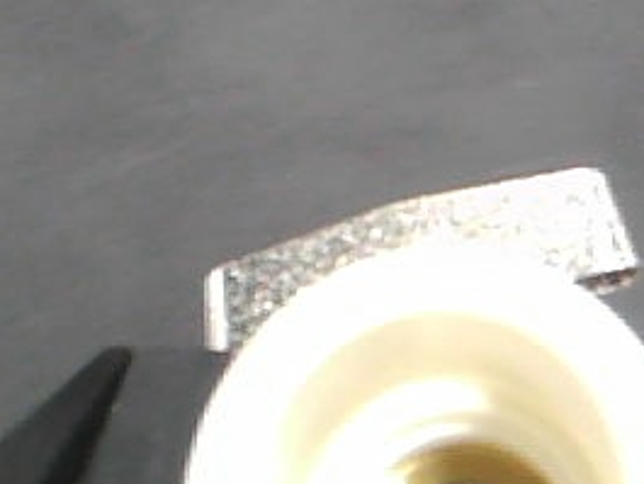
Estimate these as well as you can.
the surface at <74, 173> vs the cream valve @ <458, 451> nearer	cream valve @ <458, 451>
